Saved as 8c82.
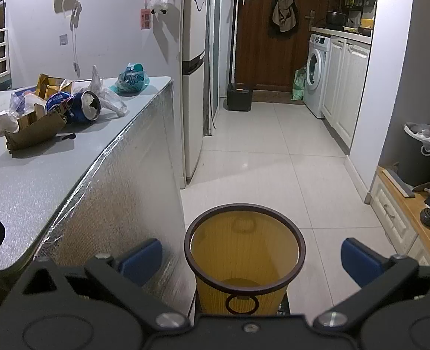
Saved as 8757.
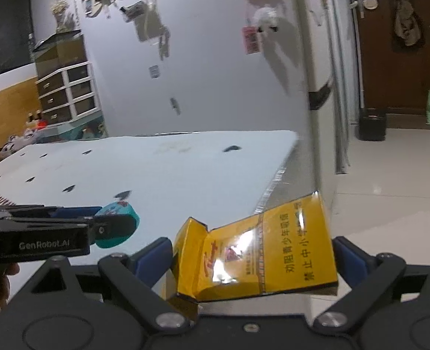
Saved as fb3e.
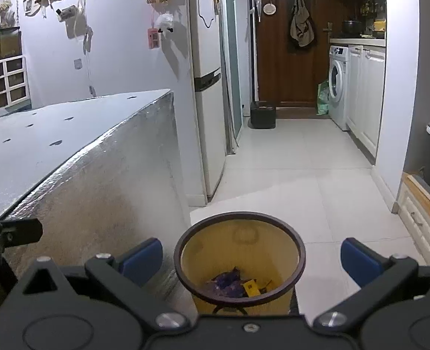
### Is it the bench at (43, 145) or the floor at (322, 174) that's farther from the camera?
floor

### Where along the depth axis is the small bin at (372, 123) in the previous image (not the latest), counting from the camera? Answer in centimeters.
207

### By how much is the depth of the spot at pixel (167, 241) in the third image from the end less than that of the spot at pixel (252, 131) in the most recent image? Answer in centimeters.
202

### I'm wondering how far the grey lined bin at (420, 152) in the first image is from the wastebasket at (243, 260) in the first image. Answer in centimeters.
101

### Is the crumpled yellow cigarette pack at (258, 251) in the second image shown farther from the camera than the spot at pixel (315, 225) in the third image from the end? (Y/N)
N

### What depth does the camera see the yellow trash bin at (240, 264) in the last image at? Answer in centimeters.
66

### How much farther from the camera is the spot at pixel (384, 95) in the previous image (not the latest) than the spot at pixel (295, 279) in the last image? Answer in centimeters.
203

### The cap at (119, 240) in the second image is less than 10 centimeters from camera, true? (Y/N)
N

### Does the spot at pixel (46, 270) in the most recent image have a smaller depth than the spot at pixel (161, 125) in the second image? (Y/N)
Y

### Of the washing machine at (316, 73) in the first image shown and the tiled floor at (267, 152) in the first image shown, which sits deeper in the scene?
washing machine

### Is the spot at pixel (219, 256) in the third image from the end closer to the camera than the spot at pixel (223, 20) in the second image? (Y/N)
Y

